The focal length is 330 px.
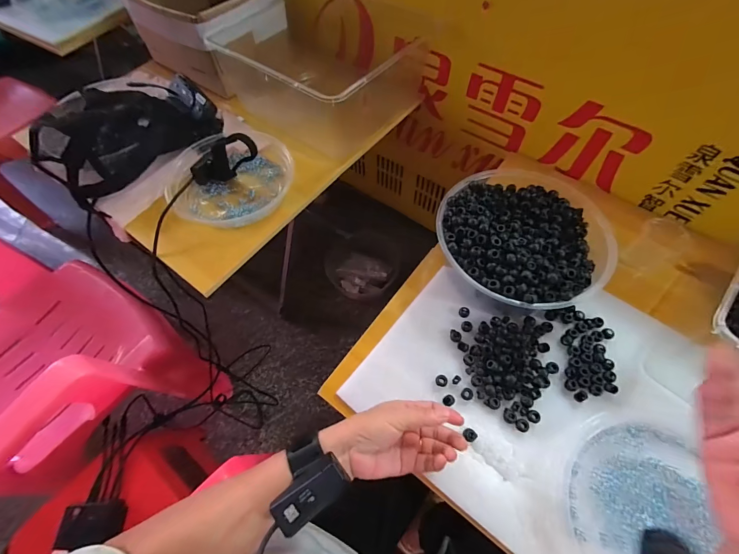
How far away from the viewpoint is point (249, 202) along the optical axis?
24.53 inches

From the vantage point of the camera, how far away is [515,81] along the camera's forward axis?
64.1cm

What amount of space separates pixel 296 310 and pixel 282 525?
3.140 ft

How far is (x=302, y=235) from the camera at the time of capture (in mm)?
1287

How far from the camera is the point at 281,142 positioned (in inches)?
25.14

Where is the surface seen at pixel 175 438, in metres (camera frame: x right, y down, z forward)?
(-0.597, 0.496, 1.022)

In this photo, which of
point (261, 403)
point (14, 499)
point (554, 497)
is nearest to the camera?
point (554, 497)

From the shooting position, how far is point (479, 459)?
0.438 meters

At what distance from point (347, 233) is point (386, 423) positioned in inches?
40.95

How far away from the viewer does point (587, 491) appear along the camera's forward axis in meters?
0.408

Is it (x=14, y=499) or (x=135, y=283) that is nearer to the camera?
(x=14, y=499)

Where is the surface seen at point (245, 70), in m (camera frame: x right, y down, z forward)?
(-0.261, -0.433, 0.697)

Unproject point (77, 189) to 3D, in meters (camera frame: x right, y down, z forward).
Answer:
(-0.650, -0.195, 0.738)

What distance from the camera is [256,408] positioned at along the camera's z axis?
3.547 ft

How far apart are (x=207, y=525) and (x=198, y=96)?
0.770 meters

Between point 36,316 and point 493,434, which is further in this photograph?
point 36,316

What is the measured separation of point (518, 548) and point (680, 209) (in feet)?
2.092

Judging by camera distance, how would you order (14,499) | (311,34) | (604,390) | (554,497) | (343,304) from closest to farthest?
(554,497)
(604,390)
(14,499)
(311,34)
(343,304)

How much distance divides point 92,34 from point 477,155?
5.215 ft

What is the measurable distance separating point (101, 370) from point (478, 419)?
650mm

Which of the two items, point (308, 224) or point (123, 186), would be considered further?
point (308, 224)

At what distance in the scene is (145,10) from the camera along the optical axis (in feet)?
2.359

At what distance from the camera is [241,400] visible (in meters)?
1.095
